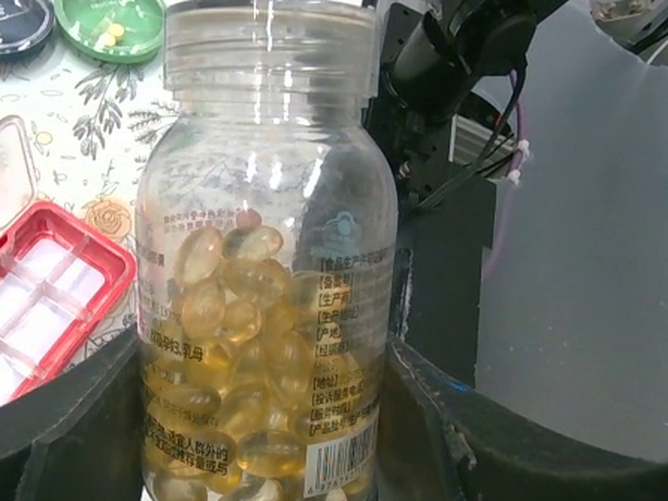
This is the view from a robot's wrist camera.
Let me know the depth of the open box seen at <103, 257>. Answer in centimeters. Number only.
29.9
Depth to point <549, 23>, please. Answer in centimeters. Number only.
63.4
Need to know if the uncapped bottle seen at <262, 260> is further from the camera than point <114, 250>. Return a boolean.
False
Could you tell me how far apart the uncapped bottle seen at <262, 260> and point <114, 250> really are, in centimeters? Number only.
22.5
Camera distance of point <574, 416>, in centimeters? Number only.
40.4
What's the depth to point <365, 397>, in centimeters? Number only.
11.0
